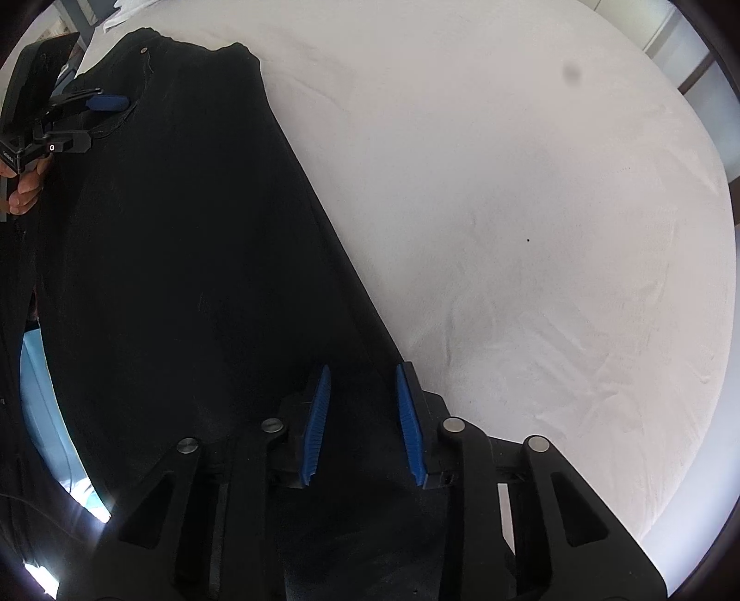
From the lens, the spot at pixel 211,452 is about 0.06 m away.
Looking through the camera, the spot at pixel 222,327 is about 0.12 m away.
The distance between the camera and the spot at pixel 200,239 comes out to 0.12 m.
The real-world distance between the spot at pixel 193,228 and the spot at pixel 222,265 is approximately 0.03 m.
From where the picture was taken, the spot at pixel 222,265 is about 0.13 m away.
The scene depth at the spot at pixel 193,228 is 0.12 m.
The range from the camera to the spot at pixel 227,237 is 0.13 m.
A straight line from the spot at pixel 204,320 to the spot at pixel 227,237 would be 0.04 m long.
